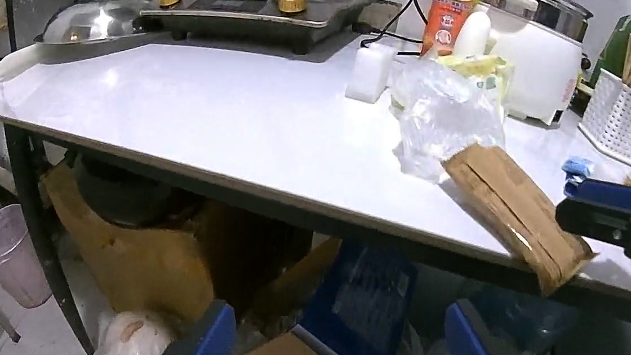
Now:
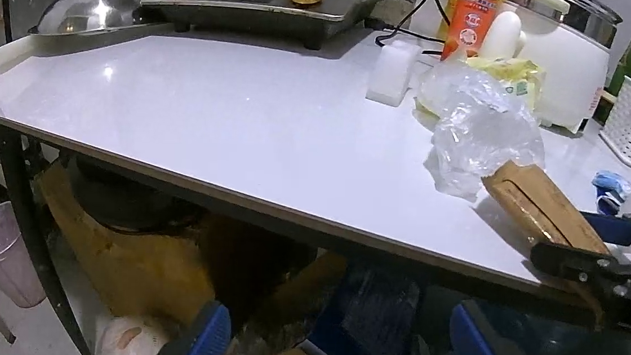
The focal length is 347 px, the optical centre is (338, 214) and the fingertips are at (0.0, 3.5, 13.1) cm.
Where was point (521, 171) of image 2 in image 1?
[479, 153]
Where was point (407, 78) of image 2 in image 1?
[382, 77]
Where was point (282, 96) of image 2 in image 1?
[270, 97]
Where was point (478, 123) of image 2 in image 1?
[439, 113]
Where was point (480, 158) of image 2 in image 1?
[443, 143]
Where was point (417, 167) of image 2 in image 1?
[388, 154]
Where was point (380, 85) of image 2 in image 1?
[357, 84]
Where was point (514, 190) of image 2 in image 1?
[467, 170]
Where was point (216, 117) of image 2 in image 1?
[210, 116]
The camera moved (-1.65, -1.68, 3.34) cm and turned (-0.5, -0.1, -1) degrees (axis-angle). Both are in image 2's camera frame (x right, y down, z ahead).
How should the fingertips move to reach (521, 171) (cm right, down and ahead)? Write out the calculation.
In image 1: (479, 153)
Lens distortion: too large to triangulate
Depth by eye ~ 20.9 cm
Right of the camera ~ 12.3 cm
Down from the camera ~ -2.9 cm
Offset = (right, down, depth) - fingertips = (12.3, -2.9, 20.9) - (0.0, 3.5, 13.1) = (12.3, -6.4, 7.8) cm
Is that point where the fingertips would close? no
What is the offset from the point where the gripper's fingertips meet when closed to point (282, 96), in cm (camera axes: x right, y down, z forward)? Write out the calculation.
In image 1: (270, 97)
Lens distortion: small
With the camera's turn undone = (270, 97) rotated by (0.5, 0.1, 1) degrees = (273, 92)
Parallax in x = 273 - 282 = -9 px, too small to triangulate
Depth by eye ~ 30.2 cm
Right of the camera ~ -5.1 cm
Down from the camera ~ -10.8 cm
Offset = (right, down, depth) - fingertips = (-5.1, -10.8, 30.2) - (0.0, 3.5, 13.1) = (-5.1, -14.3, 17.1) cm
Is that point where the fingertips would close? no
